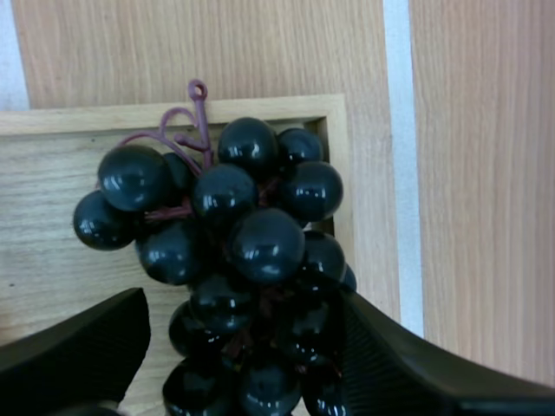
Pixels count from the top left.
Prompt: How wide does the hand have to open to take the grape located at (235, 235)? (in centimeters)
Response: 2.1 cm

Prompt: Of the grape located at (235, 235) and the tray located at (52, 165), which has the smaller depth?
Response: the grape

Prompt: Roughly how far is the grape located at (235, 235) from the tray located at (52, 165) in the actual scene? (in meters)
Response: 0.090 m

